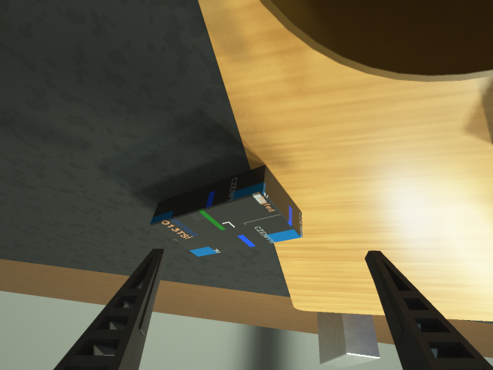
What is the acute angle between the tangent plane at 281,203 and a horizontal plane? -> 90 degrees
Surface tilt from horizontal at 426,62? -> 88 degrees
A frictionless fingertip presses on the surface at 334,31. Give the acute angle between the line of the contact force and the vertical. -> 86 degrees
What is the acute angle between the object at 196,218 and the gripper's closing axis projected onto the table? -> 33 degrees
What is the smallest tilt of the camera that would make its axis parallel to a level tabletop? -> 40 degrees
